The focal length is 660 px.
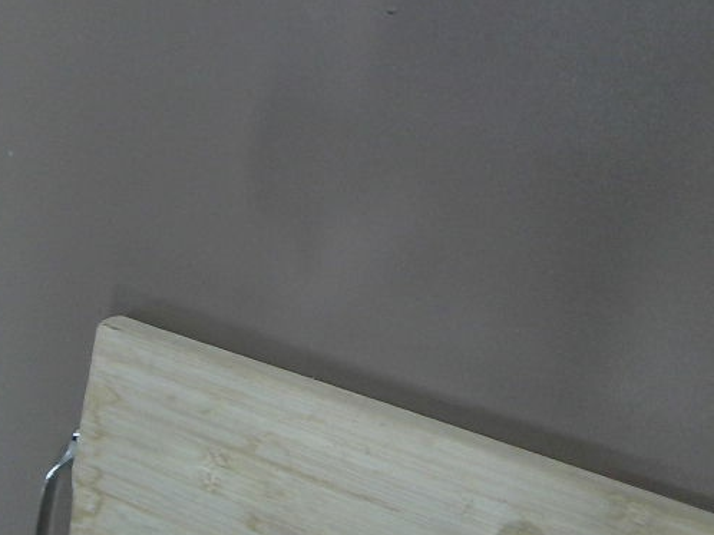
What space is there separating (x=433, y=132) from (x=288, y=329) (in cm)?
11.0

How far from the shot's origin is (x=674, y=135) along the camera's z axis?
0.862 feet

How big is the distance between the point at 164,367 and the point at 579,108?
0.704 feet

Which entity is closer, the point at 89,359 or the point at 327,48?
the point at 327,48

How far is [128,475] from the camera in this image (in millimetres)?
320

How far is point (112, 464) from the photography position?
321 millimetres

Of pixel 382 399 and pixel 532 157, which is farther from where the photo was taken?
pixel 382 399

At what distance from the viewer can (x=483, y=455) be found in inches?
11.02

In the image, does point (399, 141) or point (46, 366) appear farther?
point (46, 366)

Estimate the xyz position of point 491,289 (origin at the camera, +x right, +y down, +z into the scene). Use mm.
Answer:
(57, 9, 285)

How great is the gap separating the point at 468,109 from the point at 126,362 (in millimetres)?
195

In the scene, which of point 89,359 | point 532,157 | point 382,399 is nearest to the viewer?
point 532,157

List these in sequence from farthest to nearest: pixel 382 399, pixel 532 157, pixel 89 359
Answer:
pixel 89 359, pixel 382 399, pixel 532 157

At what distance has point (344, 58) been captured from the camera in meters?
0.29

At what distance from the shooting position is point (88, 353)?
1.099ft

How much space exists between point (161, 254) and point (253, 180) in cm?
6.0

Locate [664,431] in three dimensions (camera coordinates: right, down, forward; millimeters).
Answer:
(125, 67, 276)

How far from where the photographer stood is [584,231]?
0.27 metres

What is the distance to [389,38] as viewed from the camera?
0.925ft

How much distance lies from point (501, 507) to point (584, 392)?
59 mm

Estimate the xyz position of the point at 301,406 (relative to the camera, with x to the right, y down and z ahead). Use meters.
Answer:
(-0.025, 0.062, 0.295)

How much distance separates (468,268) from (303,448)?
4.27 inches

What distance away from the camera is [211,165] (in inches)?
12.09
